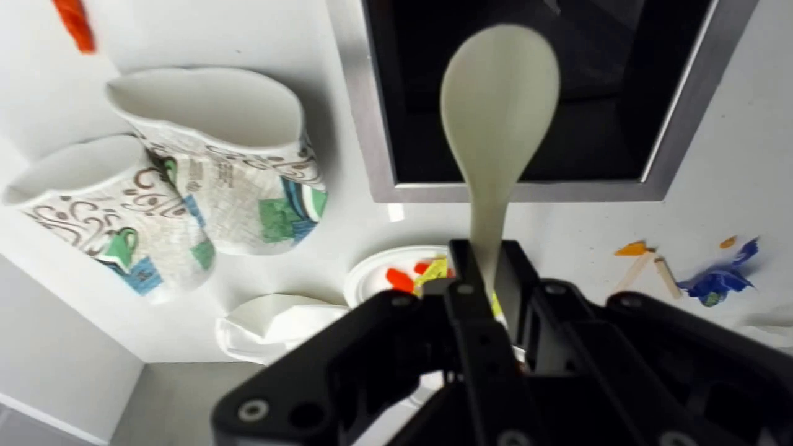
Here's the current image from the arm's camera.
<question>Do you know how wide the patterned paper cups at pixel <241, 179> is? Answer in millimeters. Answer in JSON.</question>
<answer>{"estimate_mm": 116}</answer>
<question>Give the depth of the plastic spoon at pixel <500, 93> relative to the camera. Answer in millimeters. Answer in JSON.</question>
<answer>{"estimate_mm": 155}</answer>
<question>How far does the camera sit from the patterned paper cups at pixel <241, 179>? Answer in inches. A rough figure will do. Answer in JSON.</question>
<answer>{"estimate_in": 11}</answer>
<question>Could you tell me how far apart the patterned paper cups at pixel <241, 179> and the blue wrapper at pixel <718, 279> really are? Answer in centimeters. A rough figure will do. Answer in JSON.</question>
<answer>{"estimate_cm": 34}</answer>
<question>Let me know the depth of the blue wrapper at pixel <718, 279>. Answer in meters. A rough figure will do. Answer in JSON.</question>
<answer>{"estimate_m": 0.34}</answer>
